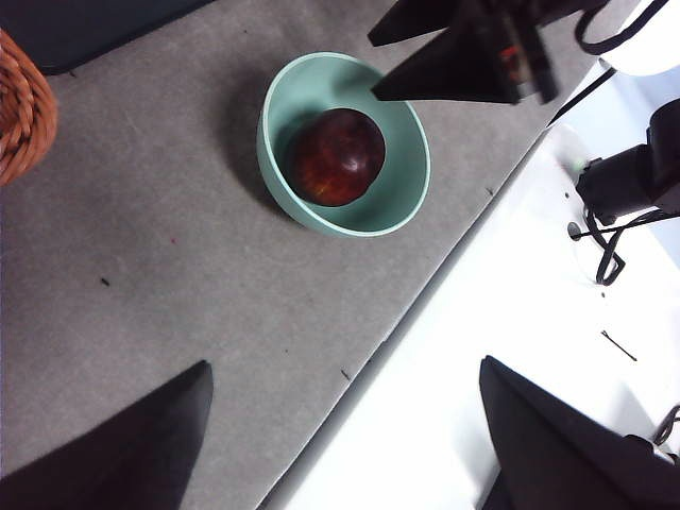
Query: Which direction and how far sideways to align the fingertips with the pale green bowl at (x=320, y=82), in centimetres? Positive means left.
Result: 2.0
Query: Which direction and how far sideways to align the fingertips with the wicker basket at (x=27, y=98), in centimetres? Count left as positive.
Result: 13.9
Query: Distance the end effector must still advance to come level with the wicker basket at (x=27, y=98), in centimetres?
Result: 11.4
Query: How far should the end effector advance along its axis to be level with the pale green bowl at (x=320, y=82), in centimetres?
Result: 24.3
